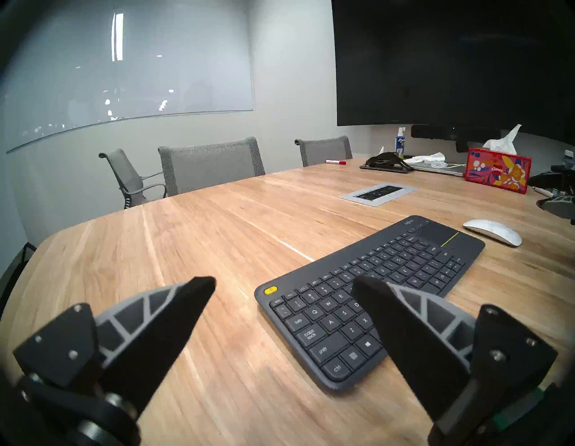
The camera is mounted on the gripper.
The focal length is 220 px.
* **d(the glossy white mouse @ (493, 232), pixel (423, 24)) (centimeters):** 126
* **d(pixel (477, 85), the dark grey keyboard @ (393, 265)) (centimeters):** 119
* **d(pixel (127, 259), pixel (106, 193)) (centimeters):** 231
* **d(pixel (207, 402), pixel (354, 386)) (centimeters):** 12
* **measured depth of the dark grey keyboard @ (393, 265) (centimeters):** 27
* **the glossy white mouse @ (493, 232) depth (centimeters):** 33
